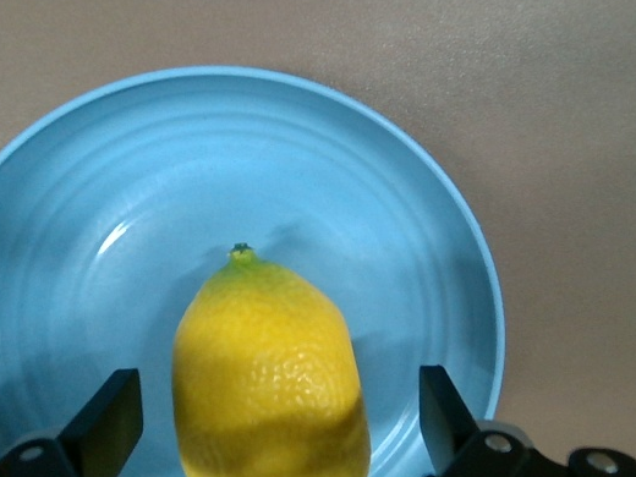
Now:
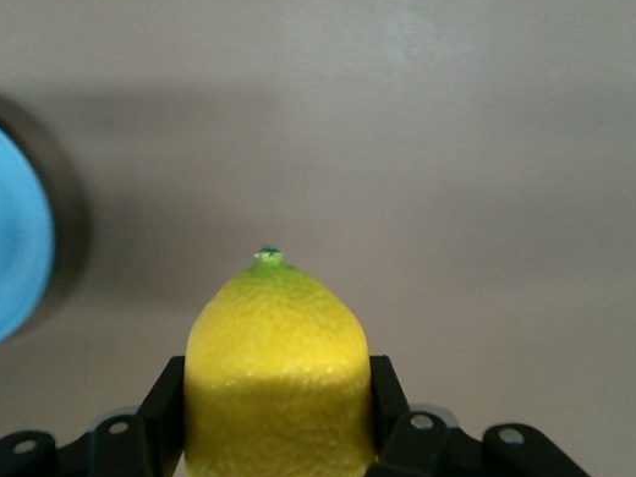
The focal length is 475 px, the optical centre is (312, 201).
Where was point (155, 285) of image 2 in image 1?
[630, 345]
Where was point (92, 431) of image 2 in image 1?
on the gripper
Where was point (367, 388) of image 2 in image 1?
on the gripper
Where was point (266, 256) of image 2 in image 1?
moved
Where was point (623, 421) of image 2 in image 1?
out of view
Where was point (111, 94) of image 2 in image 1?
[509, 29]
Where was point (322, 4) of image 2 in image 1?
out of view
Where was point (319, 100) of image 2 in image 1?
out of view
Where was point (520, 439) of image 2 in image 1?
on the gripper
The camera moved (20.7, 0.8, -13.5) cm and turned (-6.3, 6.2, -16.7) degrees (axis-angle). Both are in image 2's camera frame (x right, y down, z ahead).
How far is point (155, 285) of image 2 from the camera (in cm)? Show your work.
In image 1: (630, 345)
Lens distortion: small
Without the rotation = (630, 345) rotated by (6.3, -6.2, 16.7) degrees = (510, 354)
Shift in x = 510 - 155 = 355 px
Pixels from centre = 510 - 312 = 198 px
Depth = (focal length · move right - pixels from centre · move ahead) / shift = (475 · 20.7 - 198 · (-13.5)) / 355 = (9832.5 - (-2673)) / 355 = 12505.5 / 355 = 35.2 cm
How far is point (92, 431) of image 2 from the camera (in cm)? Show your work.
In image 1: it moves with the camera, so can't triangulate
Estimated depth ≈ 11.2 cm
